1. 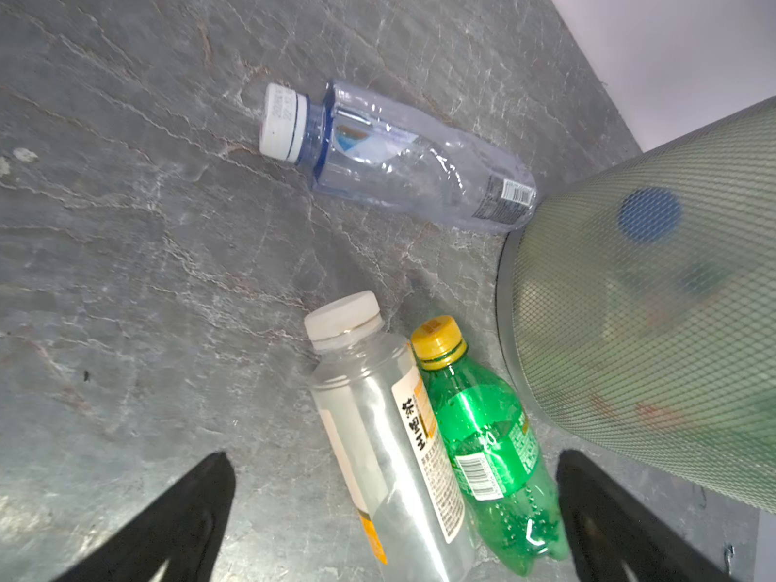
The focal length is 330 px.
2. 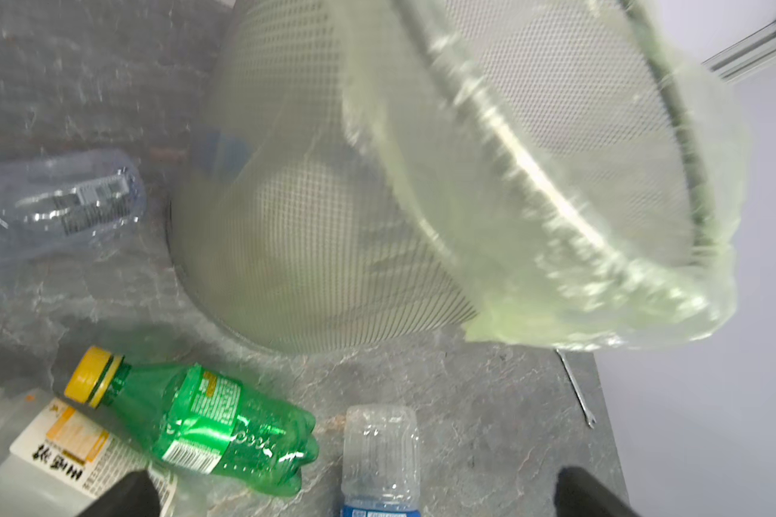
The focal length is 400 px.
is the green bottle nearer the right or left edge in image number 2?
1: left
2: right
1

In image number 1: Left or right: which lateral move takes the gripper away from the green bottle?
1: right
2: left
2

